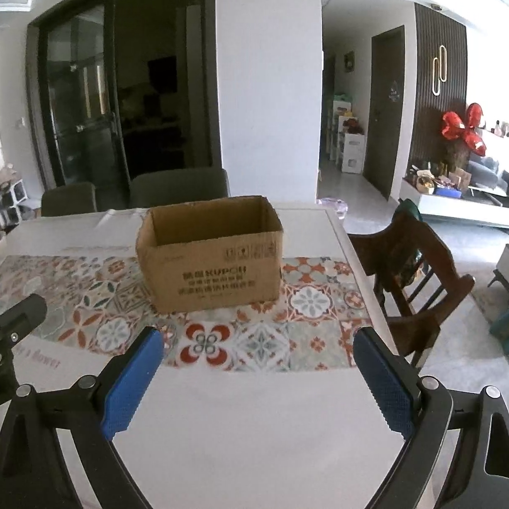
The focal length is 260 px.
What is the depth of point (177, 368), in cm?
35.2
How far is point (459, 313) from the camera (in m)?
1.246
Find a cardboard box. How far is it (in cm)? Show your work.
Location: (216, 253)
Endpoints: (139, 263), (282, 245)
Size in pixels = sqrt((282 - 139)**2 + (263 - 245)**2) = 144 px
True size ~ 22.4 cm
Distance = focal length * true size / size in pixels = 260 * 22.4 / 144 = 40.4 cm
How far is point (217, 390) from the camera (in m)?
0.325
